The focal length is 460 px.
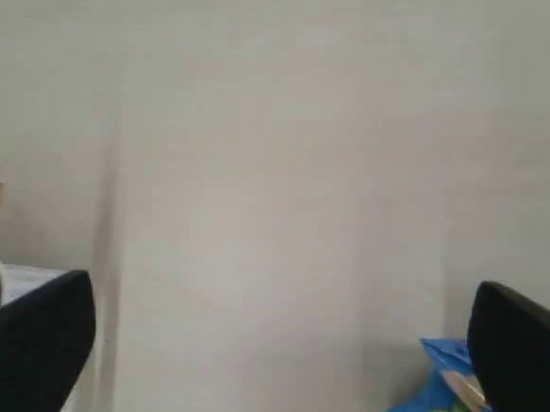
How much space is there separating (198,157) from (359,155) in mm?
120

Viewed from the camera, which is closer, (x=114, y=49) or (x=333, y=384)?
(x=333, y=384)

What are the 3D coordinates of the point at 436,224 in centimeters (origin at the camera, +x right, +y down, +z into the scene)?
(10.9, 1.3, 31.8)

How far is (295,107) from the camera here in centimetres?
34.2

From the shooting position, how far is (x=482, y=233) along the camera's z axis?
0.31 metres

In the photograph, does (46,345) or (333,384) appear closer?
(46,345)

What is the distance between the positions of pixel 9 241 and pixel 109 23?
0.19 meters

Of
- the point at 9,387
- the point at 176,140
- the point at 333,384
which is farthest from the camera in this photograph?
the point at 176,140

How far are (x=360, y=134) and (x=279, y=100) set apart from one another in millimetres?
65

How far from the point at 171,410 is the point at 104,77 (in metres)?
0.26

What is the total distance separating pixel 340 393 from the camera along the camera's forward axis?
316 millimetres

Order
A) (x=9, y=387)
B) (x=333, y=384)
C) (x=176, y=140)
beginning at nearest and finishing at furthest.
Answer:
(x=9, y=387)
(x=333, y=384)
(x=176, y=140)

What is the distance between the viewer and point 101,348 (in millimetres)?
345

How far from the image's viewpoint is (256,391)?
0.32 metres

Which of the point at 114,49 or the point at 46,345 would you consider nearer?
the point at 46,345

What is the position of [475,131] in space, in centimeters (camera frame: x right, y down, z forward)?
(13.8, -5.1, 32.0)

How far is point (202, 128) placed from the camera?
1.154 ft

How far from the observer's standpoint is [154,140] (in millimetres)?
357

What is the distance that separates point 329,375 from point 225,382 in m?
0.07

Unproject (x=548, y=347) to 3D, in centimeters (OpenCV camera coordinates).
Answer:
(5.2, 2.7, 9.1)

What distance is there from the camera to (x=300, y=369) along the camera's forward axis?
0.32 m

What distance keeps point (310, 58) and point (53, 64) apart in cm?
21.0

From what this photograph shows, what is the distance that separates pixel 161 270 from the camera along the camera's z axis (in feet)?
1.13
